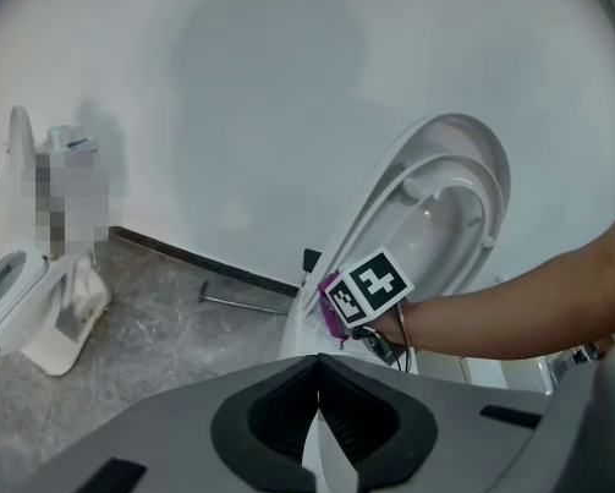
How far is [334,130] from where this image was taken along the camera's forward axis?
56.1cm

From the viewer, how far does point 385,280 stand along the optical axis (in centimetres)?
21.3

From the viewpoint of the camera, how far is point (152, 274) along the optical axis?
0.84m

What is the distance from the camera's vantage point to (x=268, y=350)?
2.508 feet

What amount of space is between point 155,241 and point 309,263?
38.72 inches

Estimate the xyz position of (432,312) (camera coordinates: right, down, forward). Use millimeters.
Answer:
(161, 83, 202)

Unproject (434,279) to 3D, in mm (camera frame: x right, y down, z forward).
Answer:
(361, 89, 458)

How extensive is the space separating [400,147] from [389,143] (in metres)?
0.35

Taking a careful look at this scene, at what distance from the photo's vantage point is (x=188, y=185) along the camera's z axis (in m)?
0.72

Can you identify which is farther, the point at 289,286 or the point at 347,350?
the point at 289,286

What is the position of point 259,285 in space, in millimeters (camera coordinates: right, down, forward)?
(-271, 220, 1017)

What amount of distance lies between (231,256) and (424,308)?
2.932 feet

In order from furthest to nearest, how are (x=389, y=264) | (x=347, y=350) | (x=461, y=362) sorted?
(x=461, y=362) → (x=347, y=350) → (x=389, y=264)

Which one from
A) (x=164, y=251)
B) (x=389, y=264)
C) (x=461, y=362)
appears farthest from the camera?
(x=164, y=251)

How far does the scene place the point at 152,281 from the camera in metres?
0.81

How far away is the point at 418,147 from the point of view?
0.978 ft

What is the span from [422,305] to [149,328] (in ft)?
3.27

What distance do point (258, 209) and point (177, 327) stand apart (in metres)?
0.64

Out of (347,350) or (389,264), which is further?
(347,350)

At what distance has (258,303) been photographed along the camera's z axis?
37.11 inches

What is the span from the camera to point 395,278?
0.698ft

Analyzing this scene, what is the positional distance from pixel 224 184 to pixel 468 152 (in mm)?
790
